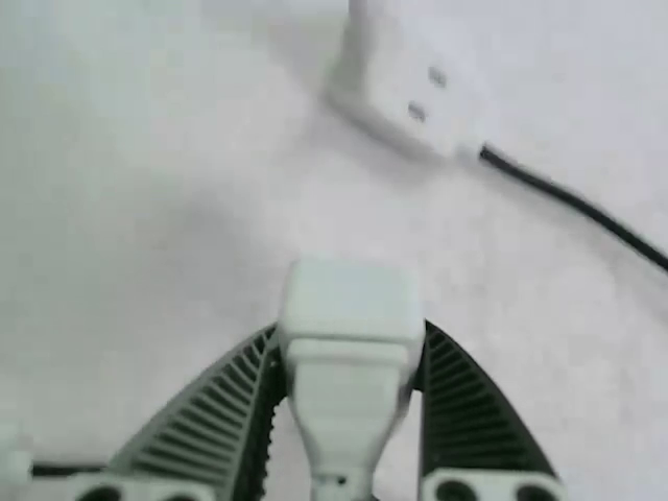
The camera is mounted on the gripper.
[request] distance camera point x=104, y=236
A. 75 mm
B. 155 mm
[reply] B
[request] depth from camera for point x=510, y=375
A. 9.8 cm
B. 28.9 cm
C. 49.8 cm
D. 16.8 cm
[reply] D
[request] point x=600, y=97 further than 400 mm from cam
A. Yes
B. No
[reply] B
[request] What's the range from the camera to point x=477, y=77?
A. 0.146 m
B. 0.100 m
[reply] A
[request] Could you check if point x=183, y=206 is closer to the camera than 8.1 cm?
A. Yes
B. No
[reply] B
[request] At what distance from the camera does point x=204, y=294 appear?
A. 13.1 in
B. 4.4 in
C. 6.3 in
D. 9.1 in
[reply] C
